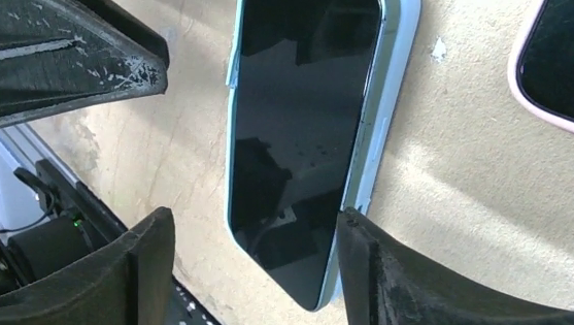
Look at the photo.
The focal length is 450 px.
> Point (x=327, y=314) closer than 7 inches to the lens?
nope
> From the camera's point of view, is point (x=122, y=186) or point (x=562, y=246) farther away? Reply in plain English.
Farther: point (x=122, y=186)
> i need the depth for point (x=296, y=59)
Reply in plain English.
The camera is 6.7 inches from point (x=296, y=59).
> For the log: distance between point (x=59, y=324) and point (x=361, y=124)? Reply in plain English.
~4.7 inches
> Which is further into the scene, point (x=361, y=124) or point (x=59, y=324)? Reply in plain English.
Looks like point (x=361, y=124).
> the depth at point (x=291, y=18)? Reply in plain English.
The depth is 6.6 inches.
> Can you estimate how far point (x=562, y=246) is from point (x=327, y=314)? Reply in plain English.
Roughly 4.8 inches in a straight line.
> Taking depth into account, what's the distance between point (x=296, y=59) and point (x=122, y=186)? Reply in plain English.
Close to 9.0 inches.
